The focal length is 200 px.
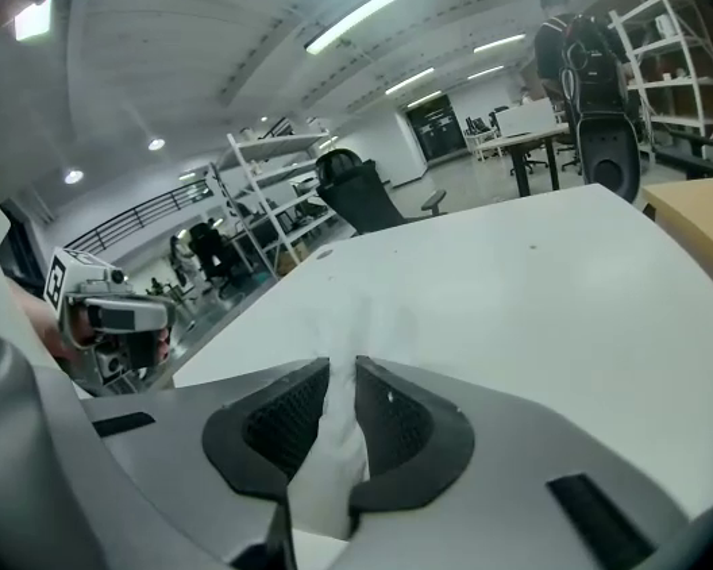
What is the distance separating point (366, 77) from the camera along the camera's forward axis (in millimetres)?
3063

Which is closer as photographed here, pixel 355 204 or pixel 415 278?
pixel 415 278

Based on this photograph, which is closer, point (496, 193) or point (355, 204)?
point (355, 204)

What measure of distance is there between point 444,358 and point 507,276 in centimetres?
13.2

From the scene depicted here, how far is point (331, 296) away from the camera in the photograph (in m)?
0.378

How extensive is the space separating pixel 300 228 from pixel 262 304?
7.196ft

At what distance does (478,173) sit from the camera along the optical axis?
3.469m

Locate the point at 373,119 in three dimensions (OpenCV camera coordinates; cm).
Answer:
(54.6, -456.8, 460.9)

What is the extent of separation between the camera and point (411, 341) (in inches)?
8.54

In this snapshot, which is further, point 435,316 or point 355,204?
point 355,204

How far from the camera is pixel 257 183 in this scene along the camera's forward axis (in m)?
1.973

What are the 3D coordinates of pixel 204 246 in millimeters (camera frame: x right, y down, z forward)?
(-2370, -554, 2665)

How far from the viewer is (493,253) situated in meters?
0.266

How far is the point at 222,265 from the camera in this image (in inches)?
113.80

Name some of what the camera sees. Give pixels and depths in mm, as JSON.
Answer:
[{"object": "white tissue", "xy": [334, 442], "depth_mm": 155}]

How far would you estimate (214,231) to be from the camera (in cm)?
275.2

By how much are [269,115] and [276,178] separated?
7.093 ft

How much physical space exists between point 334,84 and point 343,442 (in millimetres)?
4736
